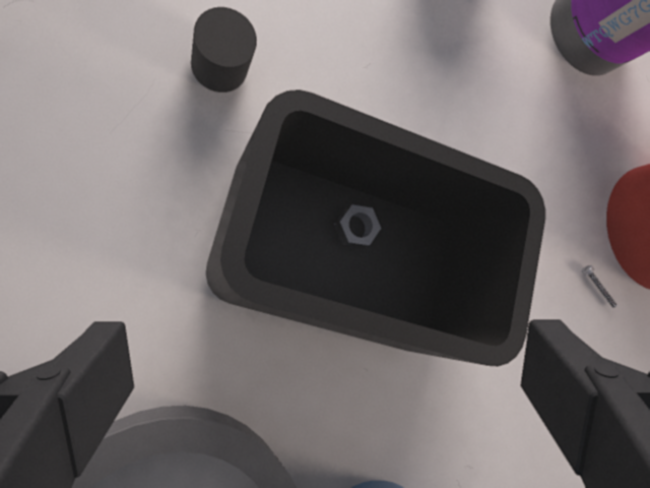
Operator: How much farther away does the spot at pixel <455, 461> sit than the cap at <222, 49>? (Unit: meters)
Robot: 0.035
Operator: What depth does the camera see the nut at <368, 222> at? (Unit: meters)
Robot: 0.215
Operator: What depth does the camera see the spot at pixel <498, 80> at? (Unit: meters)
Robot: 0.255
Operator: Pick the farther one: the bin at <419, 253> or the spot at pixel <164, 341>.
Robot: bin at <419, 253>
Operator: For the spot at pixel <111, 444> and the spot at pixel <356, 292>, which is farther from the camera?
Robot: spot at pixel <356, 292>
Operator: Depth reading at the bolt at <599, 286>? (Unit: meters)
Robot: 0.254
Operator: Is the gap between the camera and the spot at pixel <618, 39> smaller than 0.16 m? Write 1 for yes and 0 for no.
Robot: 0
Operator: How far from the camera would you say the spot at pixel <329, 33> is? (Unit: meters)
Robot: 0.229
